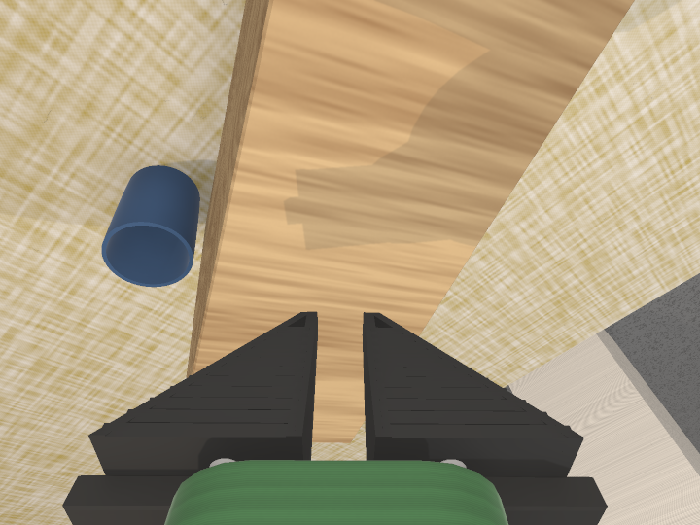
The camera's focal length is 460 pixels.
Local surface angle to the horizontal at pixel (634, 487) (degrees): 90
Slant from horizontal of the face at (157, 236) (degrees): 88
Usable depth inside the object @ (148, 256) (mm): 59
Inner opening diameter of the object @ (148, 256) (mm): 44
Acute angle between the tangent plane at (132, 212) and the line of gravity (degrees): 0
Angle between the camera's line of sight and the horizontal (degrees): 48
